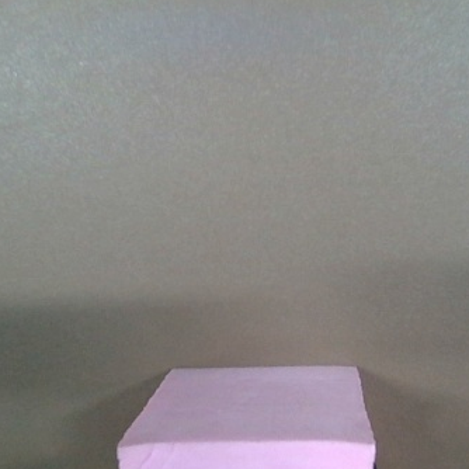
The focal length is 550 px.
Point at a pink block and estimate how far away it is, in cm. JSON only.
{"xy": [268, 440], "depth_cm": 12.2}
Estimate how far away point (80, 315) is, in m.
0.18
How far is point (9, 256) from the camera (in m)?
0.18
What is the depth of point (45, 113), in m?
0.17
